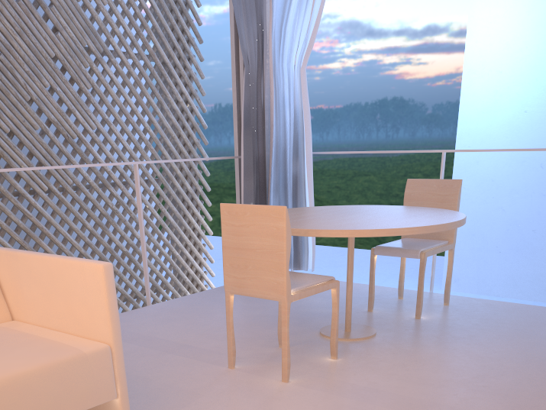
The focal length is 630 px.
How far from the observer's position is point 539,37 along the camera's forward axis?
8.13 metres

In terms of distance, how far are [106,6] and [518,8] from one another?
4.78 meters

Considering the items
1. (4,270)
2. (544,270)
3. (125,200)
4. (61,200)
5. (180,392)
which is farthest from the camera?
(544,270)

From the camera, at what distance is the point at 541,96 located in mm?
8115

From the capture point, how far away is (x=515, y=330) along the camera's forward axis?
1894 mm

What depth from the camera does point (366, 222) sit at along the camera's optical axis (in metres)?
1.71

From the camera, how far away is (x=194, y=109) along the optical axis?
17.0 feet

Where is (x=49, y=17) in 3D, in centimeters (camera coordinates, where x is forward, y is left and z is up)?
(406, 126, 98)

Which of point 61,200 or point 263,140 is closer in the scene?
point 263,140

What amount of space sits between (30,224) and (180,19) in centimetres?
186

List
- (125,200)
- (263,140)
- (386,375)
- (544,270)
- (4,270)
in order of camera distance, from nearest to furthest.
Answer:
(4,270) < (386,375) < (263,140) < (125,200) < (544,270)

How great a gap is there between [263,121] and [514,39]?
6430 mm

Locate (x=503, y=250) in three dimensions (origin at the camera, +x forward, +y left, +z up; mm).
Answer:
(8374, -2930, -591)

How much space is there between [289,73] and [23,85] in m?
1.91

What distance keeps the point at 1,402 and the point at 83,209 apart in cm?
336

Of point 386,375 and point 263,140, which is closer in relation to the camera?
point 386,375

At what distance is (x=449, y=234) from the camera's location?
7.24 feet

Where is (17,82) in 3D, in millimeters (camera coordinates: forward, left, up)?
(3851, 1405, 631)

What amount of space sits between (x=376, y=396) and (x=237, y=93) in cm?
164

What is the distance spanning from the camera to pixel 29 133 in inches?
152

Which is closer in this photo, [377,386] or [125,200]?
[377,386]

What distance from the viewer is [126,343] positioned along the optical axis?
183 cm

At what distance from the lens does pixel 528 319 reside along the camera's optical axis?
2020 mm
